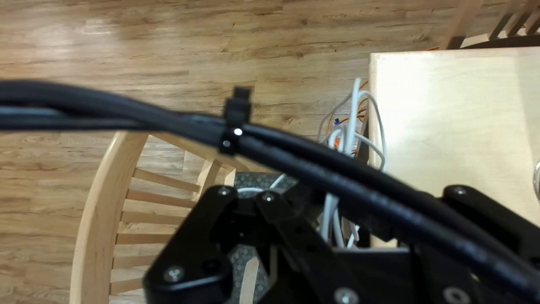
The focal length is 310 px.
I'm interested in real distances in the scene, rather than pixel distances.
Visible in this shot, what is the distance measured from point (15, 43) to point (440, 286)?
8.836ft

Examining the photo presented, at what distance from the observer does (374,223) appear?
0.432 feet

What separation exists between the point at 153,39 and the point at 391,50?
4.317ft

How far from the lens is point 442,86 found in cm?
60.7

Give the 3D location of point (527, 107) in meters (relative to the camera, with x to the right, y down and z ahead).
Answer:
(0.467, -0.084, 0.568)

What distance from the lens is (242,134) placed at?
9.0 centimetres

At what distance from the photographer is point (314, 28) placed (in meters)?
1.61

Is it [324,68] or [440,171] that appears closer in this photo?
[440,171]

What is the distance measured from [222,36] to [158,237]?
130.1 centimetres

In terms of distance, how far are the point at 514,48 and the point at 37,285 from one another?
6.915ft

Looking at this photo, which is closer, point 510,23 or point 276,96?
point 510,23

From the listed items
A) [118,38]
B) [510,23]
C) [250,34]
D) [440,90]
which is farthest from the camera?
[118,38]

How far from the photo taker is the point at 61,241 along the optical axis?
5.254 feet

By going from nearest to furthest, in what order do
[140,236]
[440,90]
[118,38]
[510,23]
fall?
[440,90]
[140,236]
[510,23]
[118,38]

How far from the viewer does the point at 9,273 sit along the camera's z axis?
5.312 feet

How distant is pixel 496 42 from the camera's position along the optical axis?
0.82 metres

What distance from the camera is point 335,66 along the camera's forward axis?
1.54 meters

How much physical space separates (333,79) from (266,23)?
49.4 cm

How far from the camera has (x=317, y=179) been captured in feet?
0.29

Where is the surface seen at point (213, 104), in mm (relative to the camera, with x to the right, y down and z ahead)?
(-306, -255, 1618)

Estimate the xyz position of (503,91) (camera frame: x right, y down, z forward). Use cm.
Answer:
(43.5, -11.5, 58.3)

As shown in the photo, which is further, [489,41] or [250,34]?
[250,34]

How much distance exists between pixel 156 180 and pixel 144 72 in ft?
4.14
